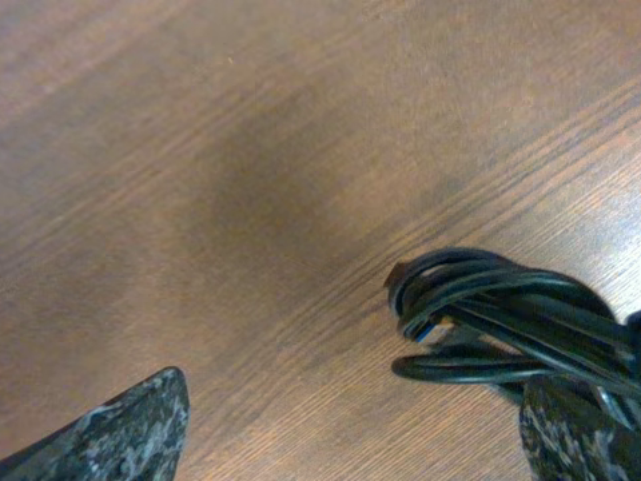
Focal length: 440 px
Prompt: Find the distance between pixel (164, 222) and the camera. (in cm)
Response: 30.9 centimeters

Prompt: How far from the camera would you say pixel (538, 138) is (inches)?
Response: 11.4 inches

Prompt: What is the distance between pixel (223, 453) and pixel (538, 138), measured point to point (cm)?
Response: 29.7 centimeters

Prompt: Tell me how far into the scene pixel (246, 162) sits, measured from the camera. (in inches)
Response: 12.2 inches

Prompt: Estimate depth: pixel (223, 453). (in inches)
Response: 11.1 inches

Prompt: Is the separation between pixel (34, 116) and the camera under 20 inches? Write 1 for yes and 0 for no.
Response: 1

